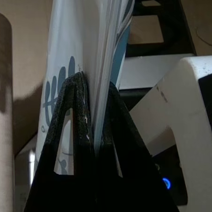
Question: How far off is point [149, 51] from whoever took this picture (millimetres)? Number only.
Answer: 464

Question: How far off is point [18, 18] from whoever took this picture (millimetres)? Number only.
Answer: 1147

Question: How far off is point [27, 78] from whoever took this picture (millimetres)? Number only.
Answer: 1068

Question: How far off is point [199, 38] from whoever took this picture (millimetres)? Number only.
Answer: 1293

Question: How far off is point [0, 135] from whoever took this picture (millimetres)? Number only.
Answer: 294

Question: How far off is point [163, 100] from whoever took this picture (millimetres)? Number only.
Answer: 259

